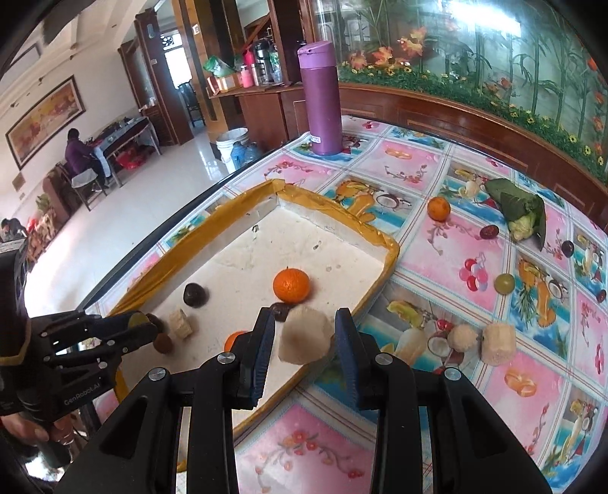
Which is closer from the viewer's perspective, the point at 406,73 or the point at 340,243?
the point at 340,243

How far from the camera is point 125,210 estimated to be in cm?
204.9

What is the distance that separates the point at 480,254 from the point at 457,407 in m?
0.250

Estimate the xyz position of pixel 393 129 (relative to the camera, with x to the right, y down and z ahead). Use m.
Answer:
(0.200, -0.273, 0.430)

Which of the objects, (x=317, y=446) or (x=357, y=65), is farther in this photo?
(x=357, y=65)

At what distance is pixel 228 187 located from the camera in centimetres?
37.5

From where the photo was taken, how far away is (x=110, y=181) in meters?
2.626

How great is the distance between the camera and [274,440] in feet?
0.468

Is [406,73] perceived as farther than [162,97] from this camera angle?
No

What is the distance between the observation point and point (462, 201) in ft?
0.943

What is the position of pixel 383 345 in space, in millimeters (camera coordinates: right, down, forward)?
(71, 81, 185)

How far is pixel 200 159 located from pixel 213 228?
269.4 centimetres

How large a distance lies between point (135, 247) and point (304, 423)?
0.356 metres

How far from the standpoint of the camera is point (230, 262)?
0.269 metres

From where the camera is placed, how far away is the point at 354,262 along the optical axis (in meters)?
0.243

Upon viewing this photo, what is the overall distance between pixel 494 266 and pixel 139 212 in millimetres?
2603

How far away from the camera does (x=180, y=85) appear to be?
2.931m

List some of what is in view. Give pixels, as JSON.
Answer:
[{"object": "green grape", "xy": [504, 284]}]
